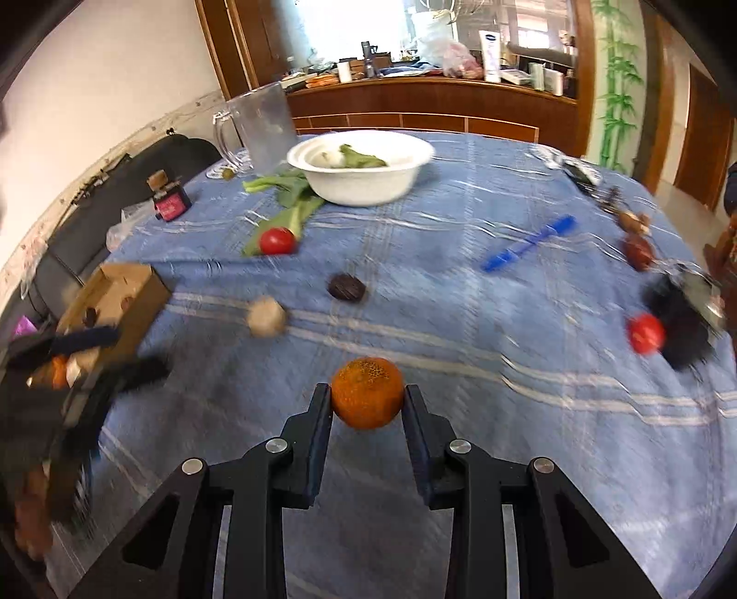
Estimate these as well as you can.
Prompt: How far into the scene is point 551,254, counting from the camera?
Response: 199 mm

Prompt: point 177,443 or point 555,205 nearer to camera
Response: point 177,443

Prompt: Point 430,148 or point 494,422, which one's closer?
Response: point 494,422

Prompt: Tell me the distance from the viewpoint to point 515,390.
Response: 139 mm

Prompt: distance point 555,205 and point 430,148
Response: 150 mm

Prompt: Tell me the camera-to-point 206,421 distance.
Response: 157 mm

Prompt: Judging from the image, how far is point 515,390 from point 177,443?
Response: 217 mm

